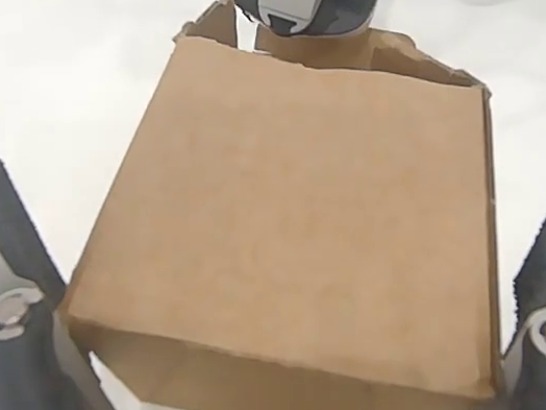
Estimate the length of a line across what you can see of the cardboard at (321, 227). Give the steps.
Actual span ≈ 8.0 cm
Edge pixels: (113, 186), (495, 262)
Span in pixels = √((495 − 113)² + (262 − 186)²) = 389 px
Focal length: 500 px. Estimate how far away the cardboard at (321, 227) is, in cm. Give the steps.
Distance = focal length × actual span / span in pixels = 500 × 8.0 / 389 = 10.3 cm
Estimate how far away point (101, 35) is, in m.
0.251
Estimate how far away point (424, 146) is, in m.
0.115
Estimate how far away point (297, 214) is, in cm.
10.2
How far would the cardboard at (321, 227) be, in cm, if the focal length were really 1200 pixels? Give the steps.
Distance = focal length × actual span / span in pixels = 1200 × 8.0 / 389 = 24.7 cm
